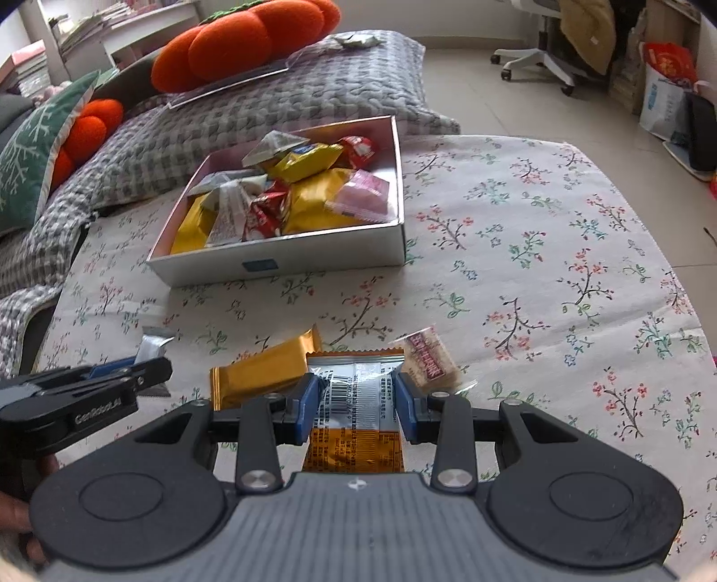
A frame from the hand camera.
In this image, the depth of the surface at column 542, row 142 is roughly 14.2 inches.
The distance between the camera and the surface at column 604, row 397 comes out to 7.2 inches.
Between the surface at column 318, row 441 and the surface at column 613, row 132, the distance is 60.3 inches.
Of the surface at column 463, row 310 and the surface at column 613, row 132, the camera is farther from the surface at column 613, row 132.
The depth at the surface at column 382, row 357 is 5.6 inches.
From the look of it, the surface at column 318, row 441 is 4.6 inches from the camera.
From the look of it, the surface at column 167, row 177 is 16.7 inches from the camera.
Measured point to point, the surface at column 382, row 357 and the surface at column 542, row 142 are 15.9 inches apart.
